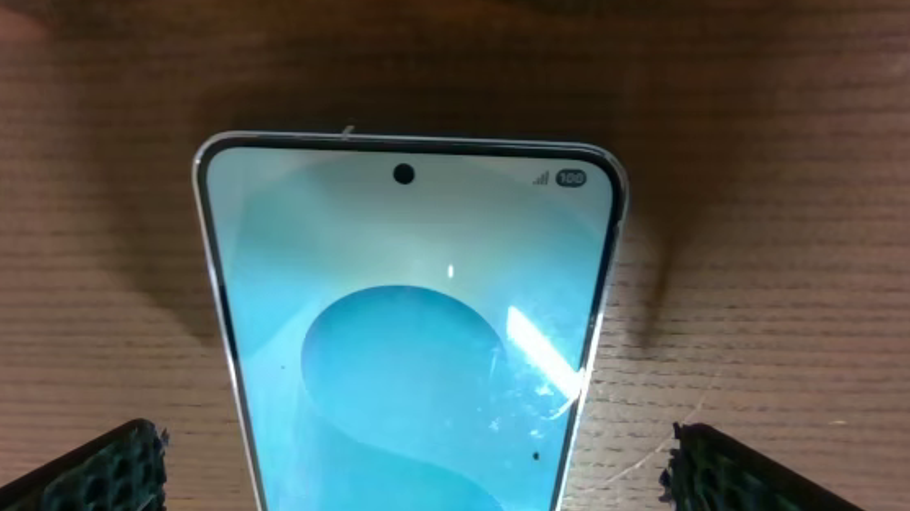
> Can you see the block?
nope
> How much space is there between your fingertips and the phone located at (410, 301)? Report lengths in millimetres. Answer "not visible" if you can't see it.
28 millimetres
